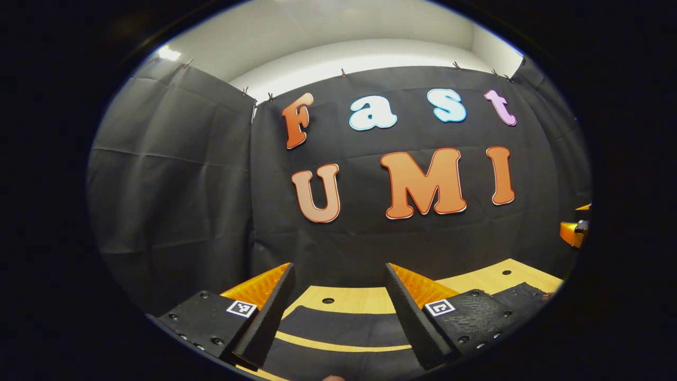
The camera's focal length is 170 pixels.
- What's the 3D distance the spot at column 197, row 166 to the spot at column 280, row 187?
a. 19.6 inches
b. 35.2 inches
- a.
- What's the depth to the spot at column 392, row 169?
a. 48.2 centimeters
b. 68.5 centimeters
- b.
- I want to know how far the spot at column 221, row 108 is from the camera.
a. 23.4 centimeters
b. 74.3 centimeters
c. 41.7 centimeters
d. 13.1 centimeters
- b.
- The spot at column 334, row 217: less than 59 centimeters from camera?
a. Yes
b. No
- b.
